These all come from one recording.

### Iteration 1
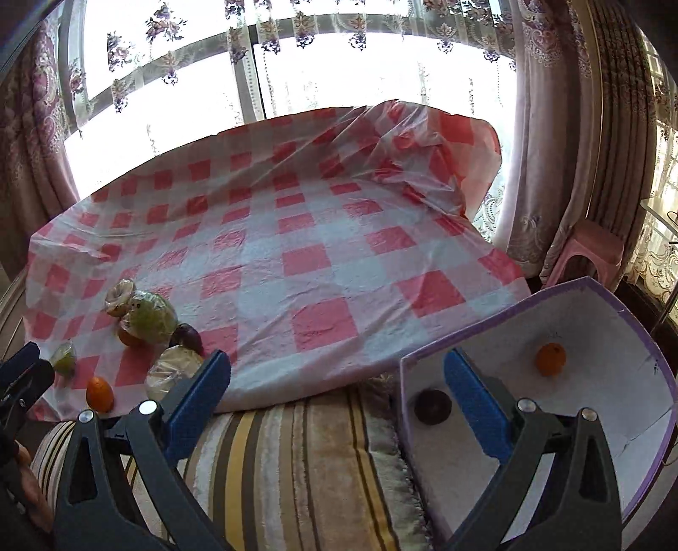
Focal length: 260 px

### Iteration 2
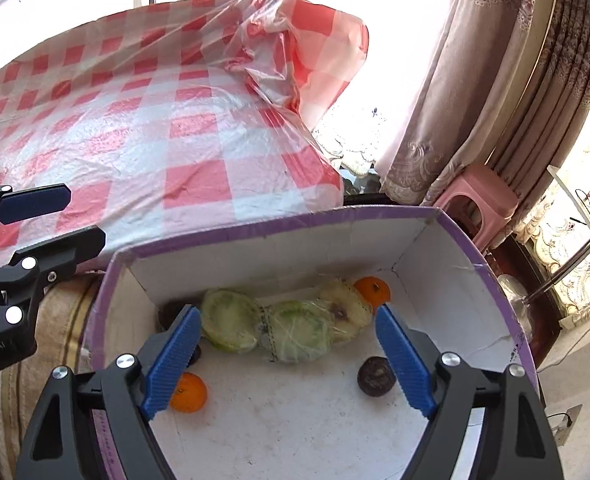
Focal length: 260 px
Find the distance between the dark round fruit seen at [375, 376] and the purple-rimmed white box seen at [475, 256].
153 millimetres

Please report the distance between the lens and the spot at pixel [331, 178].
235 millimetres

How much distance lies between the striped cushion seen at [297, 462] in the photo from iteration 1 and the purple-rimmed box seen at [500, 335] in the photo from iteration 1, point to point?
230 millimetres

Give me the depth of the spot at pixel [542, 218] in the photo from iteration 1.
810 millimetres

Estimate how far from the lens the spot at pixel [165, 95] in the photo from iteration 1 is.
504 millimetres

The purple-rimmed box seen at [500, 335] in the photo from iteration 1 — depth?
236 millimetres

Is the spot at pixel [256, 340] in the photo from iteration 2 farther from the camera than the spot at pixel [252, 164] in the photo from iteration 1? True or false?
false

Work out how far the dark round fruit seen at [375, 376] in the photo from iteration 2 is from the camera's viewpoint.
215 millimetres

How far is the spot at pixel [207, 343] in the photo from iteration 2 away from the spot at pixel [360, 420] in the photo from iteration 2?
172 millimetres

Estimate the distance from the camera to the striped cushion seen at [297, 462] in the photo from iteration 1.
141 millimetres

